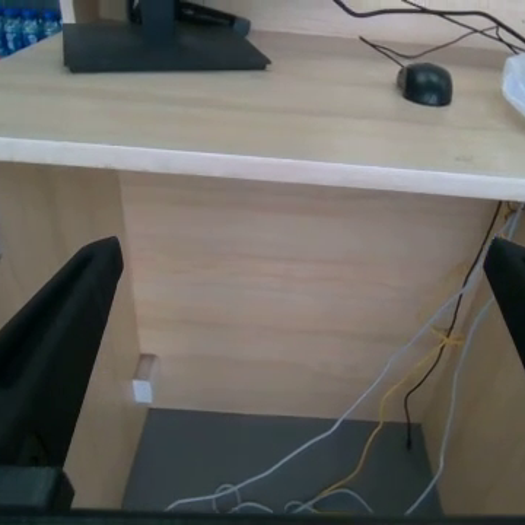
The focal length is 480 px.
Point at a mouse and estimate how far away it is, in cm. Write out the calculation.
Pixel: (423, 79)
Edge pixels: (397, 84), (451, 84)
Span in the image = 451 − 397 = 54 px
Physical span ≈ 5.4 cm
Depth = focal length × physical span / span in the image = 480 × 5.4 / 54 = 48.0 cm
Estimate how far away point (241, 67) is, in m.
0.527
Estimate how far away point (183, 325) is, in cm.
105.6
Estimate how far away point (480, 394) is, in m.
0.944
